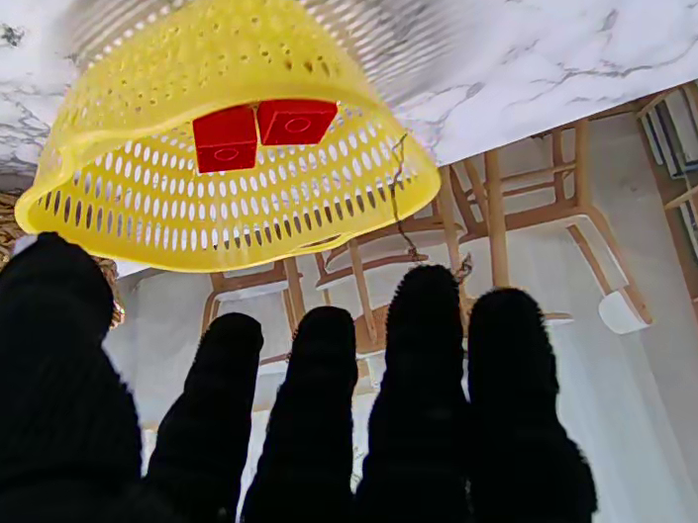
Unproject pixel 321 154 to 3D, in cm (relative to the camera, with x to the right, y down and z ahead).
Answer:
(-1.7, -6.0, 30.5)

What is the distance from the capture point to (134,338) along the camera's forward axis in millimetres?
838

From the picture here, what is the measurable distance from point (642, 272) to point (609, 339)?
9.2cm

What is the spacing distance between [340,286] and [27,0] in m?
0.578

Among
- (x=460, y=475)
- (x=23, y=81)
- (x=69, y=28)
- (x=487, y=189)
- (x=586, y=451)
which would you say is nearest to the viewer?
(x=460, y=475)

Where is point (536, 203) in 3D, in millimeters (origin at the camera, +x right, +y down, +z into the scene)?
(235, -75, 726)

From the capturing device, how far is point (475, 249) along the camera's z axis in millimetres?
721

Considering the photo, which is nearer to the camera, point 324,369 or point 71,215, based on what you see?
point 324,369

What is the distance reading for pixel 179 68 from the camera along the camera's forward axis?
0.173 metres

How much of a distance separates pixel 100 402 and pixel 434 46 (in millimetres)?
252

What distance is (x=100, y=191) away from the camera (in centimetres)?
25.8

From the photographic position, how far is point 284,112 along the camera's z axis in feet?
0.823

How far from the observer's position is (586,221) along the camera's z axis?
71.1cm

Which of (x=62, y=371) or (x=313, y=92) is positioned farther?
(x=313, y=92)

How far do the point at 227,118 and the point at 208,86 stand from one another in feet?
0.274

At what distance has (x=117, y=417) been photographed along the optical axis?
0.062 meters

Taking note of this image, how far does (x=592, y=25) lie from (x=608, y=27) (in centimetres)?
1.1

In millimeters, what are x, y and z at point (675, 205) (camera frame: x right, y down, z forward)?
(390, -68, 704)

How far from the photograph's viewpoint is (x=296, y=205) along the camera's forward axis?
1.034 ft

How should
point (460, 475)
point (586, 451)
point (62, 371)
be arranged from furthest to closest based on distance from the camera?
point (586, 451)
point (460, 475)
point (62, 371)

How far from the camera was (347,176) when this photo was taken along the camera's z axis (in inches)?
11.90

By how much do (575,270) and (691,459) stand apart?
231mm

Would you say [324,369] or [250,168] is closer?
[324,369]
